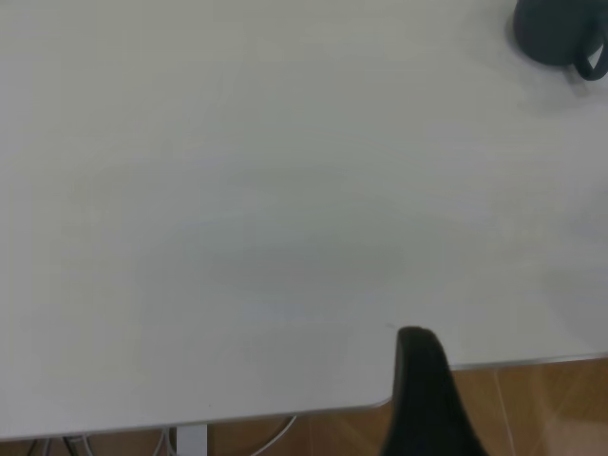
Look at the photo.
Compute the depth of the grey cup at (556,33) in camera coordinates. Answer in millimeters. 517 millimeters
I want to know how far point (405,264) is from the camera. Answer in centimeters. 46.5 centimeters
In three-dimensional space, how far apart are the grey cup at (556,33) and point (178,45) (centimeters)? 34.7 centimeters
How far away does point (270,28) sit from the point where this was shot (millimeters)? 574 millimeters
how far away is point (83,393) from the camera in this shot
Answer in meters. 0.421 meters
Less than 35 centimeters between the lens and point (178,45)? no
